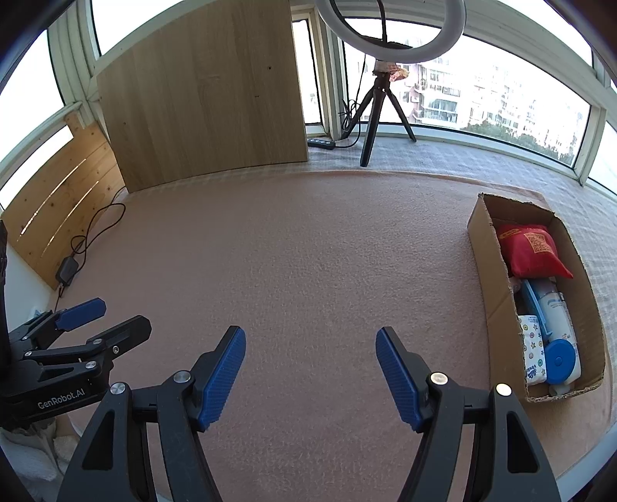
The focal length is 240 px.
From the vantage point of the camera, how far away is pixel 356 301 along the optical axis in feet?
0.834

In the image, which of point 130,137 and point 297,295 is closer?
point 297,295

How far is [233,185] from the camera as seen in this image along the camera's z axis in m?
0.434

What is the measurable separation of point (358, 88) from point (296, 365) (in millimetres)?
561

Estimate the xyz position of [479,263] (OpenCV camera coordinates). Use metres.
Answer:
(0.214, -0.005, 0.244)

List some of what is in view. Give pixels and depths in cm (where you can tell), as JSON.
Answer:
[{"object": "cardboard box", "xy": [490, 270], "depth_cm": 21.1}, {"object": "pink felt mat", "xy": [308, 251], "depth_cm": 30.5}, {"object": "pine slat panel", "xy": [58, 209]}, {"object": "black power adapter", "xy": [66, 270]}, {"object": "blue cap", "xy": [560, 362]}, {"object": "star-patterned packet", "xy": [532, 351]}]

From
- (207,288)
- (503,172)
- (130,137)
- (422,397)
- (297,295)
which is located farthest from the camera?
(130,137)

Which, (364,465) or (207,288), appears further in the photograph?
(207,288)

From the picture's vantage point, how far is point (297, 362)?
0.728 ft

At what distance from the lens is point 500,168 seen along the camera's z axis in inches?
15.49

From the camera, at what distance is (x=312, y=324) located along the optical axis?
245mm

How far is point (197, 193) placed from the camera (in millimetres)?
443

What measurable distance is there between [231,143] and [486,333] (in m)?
0.547

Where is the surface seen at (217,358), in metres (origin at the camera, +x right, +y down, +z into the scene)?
(-0.037, 0.036, 0.085)

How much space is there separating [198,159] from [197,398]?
0.544 m

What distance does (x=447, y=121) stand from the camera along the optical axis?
454 millimetres

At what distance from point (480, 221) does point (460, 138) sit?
395 millimetres

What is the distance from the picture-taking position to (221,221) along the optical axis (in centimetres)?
37.2
